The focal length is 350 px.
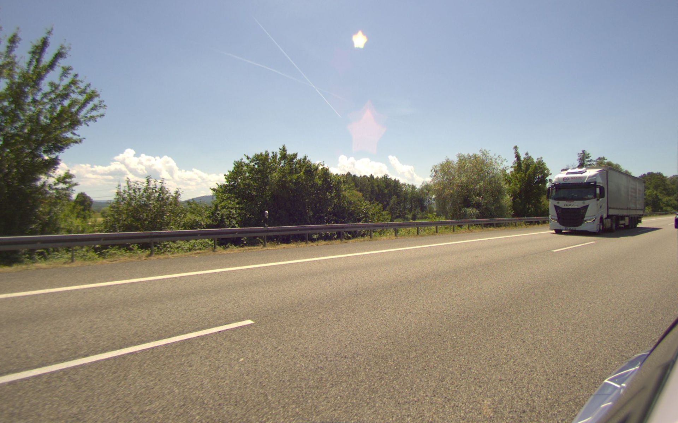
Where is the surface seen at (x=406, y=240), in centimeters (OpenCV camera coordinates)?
(323, 143, 1570)

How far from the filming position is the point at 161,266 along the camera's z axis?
8641 millimetres

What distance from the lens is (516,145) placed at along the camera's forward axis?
39.8 metres

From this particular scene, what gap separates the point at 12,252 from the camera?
34.1 feet

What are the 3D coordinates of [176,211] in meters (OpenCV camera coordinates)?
(-6.59, 0.15, 14.63)

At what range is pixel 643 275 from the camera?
7.64 m

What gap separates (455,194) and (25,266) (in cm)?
2888

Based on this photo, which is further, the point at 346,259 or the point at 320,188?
the point at 320,188

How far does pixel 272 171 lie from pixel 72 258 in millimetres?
8603

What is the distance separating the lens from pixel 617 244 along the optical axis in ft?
46.7

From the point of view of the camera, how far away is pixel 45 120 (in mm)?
11726

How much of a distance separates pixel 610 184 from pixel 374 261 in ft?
66.8

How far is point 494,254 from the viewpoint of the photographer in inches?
433

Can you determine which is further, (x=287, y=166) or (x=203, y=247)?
(x=287, y=166)

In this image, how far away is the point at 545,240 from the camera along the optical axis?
51.4ft

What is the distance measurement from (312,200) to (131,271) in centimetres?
1128

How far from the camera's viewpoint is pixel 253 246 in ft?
42.0

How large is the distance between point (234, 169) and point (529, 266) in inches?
513

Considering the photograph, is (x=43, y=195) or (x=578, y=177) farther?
(x=578, y=177)

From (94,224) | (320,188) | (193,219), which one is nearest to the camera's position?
(94,224)

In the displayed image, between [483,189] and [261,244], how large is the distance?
935 inches

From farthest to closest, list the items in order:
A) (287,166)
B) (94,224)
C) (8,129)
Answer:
(287,166) → (94,224) → (8,129)

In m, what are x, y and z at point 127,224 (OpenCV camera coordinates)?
(-7.57, 0.60, 12.81)
